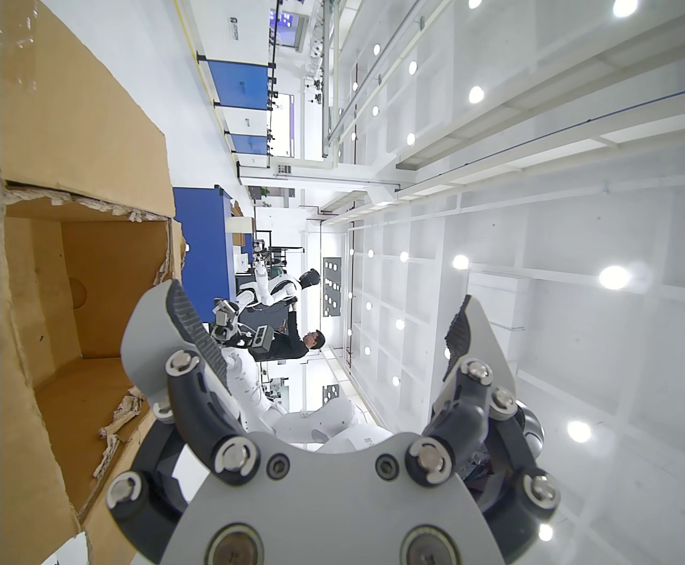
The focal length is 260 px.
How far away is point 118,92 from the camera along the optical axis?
23.2cm

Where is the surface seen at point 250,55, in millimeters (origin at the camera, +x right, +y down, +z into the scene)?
(-1087, -3076, 3203)

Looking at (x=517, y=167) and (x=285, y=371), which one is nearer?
(x=517, y=167)

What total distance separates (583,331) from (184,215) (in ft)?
21.669

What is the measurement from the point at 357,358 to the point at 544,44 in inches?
400.59

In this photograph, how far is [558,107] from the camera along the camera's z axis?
4.427 meters

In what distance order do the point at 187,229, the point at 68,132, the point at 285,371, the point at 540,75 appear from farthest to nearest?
1. the point at 285,371
2. the point at 540,75
3. the point at 187,229
4. the point at 68,132

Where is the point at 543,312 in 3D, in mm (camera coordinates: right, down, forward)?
(4555, 509, 5382)

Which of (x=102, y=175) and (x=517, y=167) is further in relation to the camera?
(x=517, y=167)

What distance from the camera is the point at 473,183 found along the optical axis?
6.293 m

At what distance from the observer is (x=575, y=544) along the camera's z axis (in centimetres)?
396.9

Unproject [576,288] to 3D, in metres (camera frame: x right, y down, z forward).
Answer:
(4.740, -0.023, 4.764)

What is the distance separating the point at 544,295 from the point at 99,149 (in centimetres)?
698.9

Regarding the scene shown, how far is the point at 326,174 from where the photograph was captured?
7.338m

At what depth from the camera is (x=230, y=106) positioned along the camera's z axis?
423.4 cm

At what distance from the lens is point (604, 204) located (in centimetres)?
423.1

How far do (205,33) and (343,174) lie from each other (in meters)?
5.026

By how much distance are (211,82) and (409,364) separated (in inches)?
344.53

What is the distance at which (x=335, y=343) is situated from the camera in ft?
34.385

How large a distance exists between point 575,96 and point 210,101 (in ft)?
21.160

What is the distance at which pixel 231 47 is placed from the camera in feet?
10.042

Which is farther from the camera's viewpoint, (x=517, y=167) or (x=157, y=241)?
(x=517, y=167)

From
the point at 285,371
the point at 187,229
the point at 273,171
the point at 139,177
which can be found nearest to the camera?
the point at 139,177
